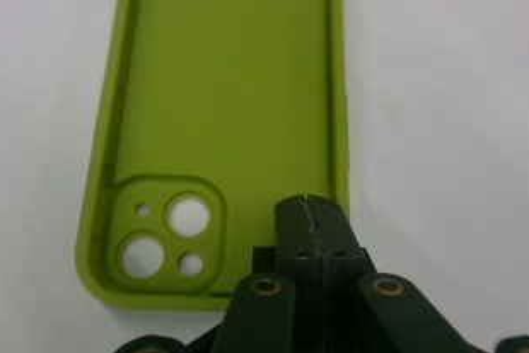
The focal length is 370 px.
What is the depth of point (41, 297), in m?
0.107
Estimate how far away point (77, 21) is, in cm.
13.0
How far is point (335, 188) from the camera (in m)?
0.116
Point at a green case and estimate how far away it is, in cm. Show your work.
Location: (220, 140)
Edges: (93, 154), (347, 154)
Span in pixels = 347 - 93 = 254 px
Physical span ~ 8.2 cm
Distance from the camera = focal length * physical span / span in pixels = 370 * 8.2 / 254 = 11.9 cm
